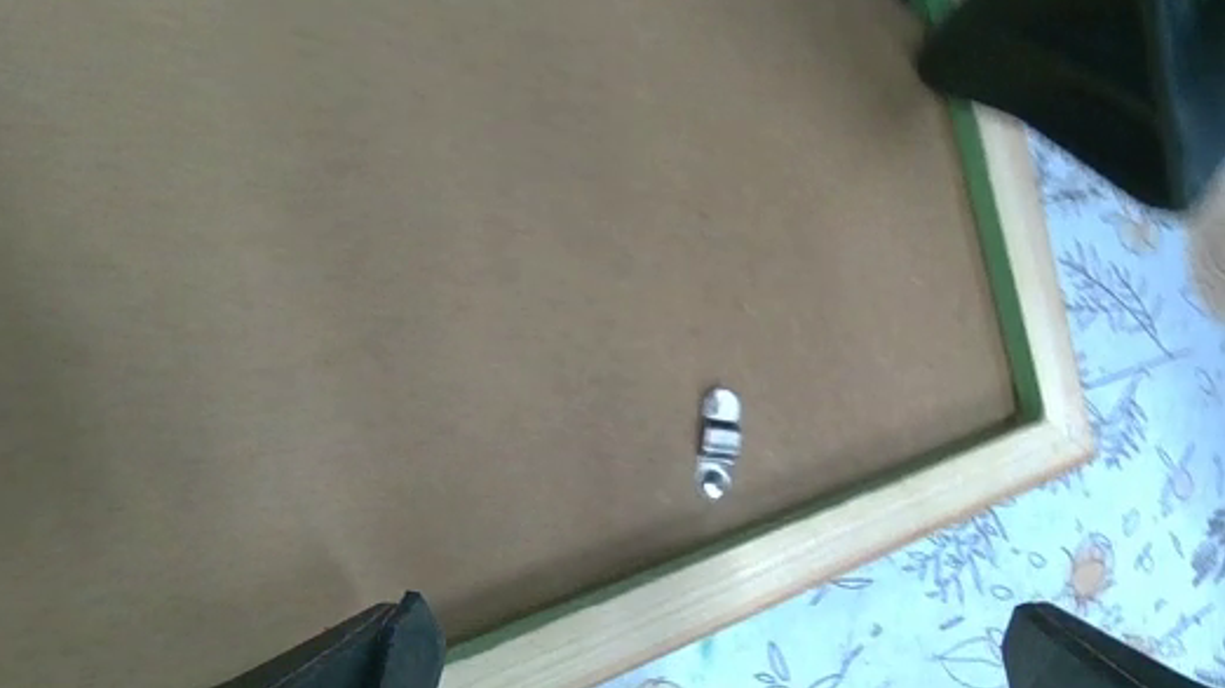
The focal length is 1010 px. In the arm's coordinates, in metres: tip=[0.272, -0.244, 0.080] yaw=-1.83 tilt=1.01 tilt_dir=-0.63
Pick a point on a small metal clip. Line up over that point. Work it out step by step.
Small metal clip: at (723, 405)
Where the gripper would land: (571, 590)
Error right in the picture ≈ 0.033 m
Error up in the picture ≈ 0.039 m
Picture right, in the arm's axes = (cos(yaw), sin(yaw)) = (cos(-1.83), sin(-1.83)) = (-0.256, -0.967)
Picture up, in the arm's axes = (-sin(yaw), cos(yaw)) = (0.967, -0.256)
Move = error right * picture right + error up * picture up = 0.033 * (-0.256, -0.967) + 0.039 * (0.967, -0.256) = (0.029, -0.042) m
Goal = tip + move = (0.272, -0.244) + (0.029, -0.042) = (0.301, -0.286) m
Distance to move = sqrt(0.029^2 + (-0.042)^2) = 0.051 m
Lined up before moving (within 0.02 m)? 0.051 >= 0.02, so no
